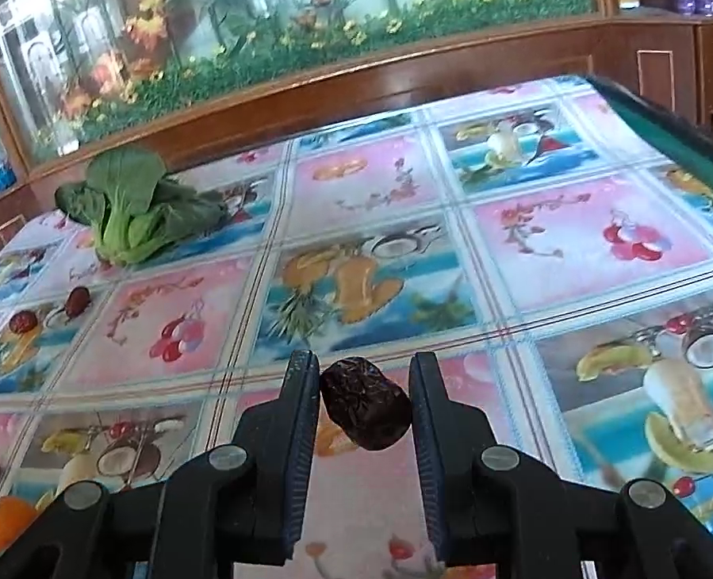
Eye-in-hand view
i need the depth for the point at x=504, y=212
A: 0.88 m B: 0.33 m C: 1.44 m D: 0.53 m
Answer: B
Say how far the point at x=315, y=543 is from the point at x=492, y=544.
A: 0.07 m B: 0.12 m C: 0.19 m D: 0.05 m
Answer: B
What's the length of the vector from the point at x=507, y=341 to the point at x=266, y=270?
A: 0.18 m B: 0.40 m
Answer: A
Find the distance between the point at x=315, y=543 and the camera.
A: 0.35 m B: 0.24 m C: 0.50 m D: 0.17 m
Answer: D
